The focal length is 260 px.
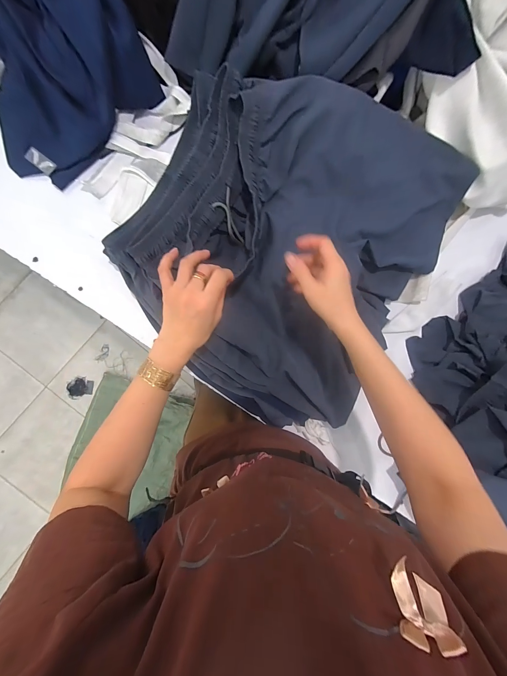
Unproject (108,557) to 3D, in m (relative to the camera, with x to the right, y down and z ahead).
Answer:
(-0.108, 0.164, 0.193)

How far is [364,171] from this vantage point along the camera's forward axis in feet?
1.453

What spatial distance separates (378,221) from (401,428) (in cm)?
35.9

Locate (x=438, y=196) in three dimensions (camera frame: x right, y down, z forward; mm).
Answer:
(333, -254, 464)

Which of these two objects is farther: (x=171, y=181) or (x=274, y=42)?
(x=274, y=42)

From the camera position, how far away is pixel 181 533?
21.1cm

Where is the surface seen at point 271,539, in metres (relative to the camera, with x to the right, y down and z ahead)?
(0.013, 0.149, 0.191)

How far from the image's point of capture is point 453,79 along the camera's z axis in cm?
40.0

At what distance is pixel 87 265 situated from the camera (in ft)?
1.626

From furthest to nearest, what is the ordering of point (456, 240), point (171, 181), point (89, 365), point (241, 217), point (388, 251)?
point (89, 365) → point (456, 240) → point (388, 251) → point (241, 217) → point (171, 181)

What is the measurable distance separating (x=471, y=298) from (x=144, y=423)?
641mm

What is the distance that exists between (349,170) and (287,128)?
0.122 metres

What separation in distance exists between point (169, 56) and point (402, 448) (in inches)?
28.55

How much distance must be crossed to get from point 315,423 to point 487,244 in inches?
21.72

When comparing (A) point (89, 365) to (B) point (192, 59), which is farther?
(A) point (89, 365)

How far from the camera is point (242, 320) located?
44.1 cm

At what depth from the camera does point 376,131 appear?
441 millimetres

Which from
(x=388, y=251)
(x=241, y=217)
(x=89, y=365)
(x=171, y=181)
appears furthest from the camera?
(x=89, y=365)

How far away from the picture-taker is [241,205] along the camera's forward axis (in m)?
0.425

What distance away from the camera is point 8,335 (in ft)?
3.697

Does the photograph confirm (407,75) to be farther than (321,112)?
Yes

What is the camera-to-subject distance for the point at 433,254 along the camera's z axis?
490 millimetres

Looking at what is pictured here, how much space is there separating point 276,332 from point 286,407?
5.40 inches
